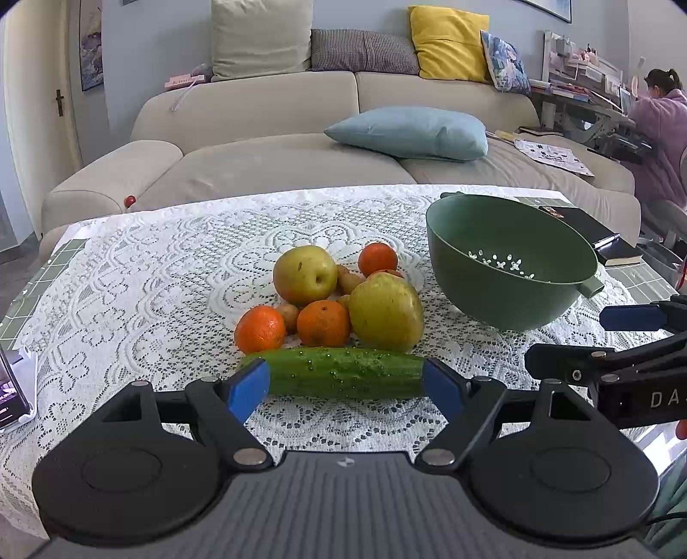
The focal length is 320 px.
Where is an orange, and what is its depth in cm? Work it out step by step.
Position in the image: (261, 329)
Edge pixels: (234, 333), (284, 323)
Size in pixels = sqrt((284 - 234)^2 + (333 - 323)^2) = 51 px
Real size ≈ 4.3 cm
Distance from the camera = focal length * real size / size in pixels = 320 * 4.3 / 51 = 27.0 cm
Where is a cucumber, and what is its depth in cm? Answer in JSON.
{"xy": [337, 373], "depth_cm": 22.0}
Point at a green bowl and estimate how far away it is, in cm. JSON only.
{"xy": [509, 293], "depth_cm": 25.0}
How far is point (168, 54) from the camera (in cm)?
102.6
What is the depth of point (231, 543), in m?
0.036
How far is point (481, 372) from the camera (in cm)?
25.7
